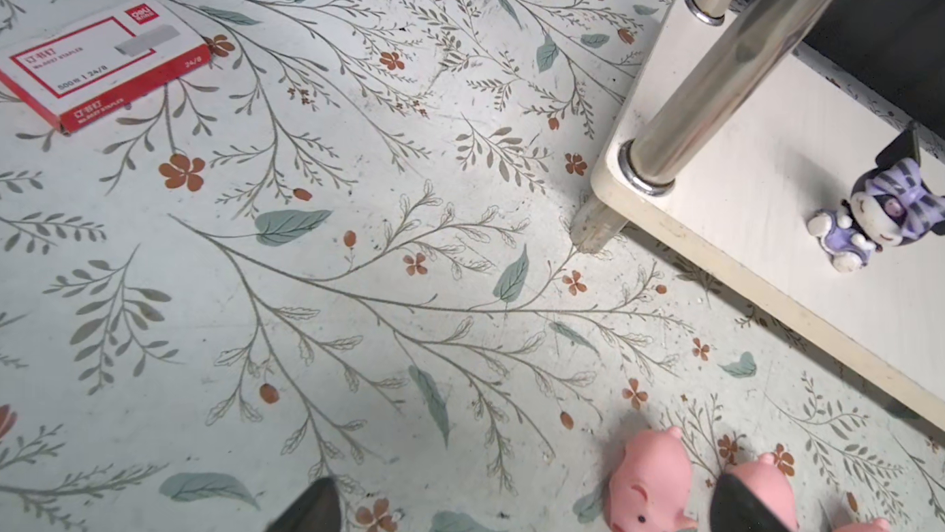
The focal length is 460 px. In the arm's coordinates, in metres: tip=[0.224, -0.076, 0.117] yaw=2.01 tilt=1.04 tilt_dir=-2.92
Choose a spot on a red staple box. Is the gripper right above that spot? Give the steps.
Red staple box: at (96, 67)
Going straight down, the gripper lands at: (425, 521)
Error right in the image ~ -0.163 m
Error up in the image ~ 0.163 m
Image right, in the arm's axes = (cos(yaw), sin(yaw)) = (cos(2.01), sin(2.01)) = (-0.425, 0.905)
Image up, in the arm's axes = (-sin(yaw), cos(yaw)) = (-0.905, -0.425)
Move = error right * image right + error up * image up = -0.163 * (-0.425, 0.905) + 0.163 * (-0.905, -0.425) = (-0.078, -0.217) m
New position = tip + move = (0.224, -0.076) + (-0.078, -0.217) = (0.146, -0.293) m
Distance to move = sqrt((-0.078)**2 + (-0.217)**2) = 0.231 m
Lined up (within 0.02 m)? 0.231 >= 0.02, so no
